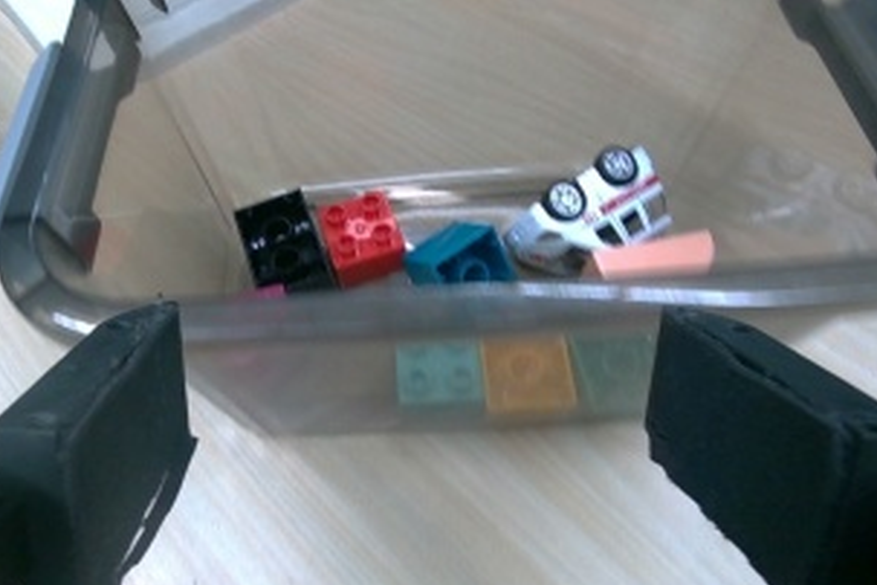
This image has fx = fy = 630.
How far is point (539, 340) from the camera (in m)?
0.134
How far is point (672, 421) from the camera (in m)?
0.092
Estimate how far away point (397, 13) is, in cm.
24.8
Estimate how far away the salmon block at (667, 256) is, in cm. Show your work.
Physical size: about 4.8 cm
Endpoints: (585, 271), (713, 249)
Apparent size = sqrt((713 - 585)^2 + (271 - 249)^2) = 130 px
Depth = focal length * physical size / apparent size = 630 * 4.8 / 130 = 23.3 cm
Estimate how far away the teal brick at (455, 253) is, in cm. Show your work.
Physical size: about 3.9 cm
Endpoints: (409, 253), (505, 253)
Apparent size = 505 - 409 = 96 px
Depth = focal length * physical size / apparent size = 630 * 3.9 / 96 = 25.6 cm
